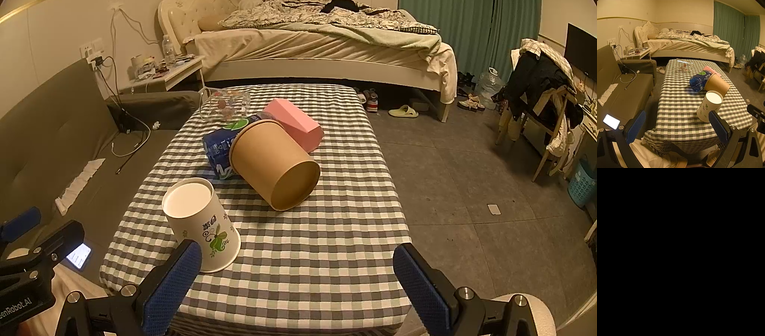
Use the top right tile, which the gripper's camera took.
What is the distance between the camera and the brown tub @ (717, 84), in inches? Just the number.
11
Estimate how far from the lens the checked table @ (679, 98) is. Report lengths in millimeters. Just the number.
301
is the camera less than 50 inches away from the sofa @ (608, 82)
Yes
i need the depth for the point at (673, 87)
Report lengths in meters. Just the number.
0.35
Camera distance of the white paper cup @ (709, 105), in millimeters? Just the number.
193
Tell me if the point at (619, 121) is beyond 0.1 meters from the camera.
Yes
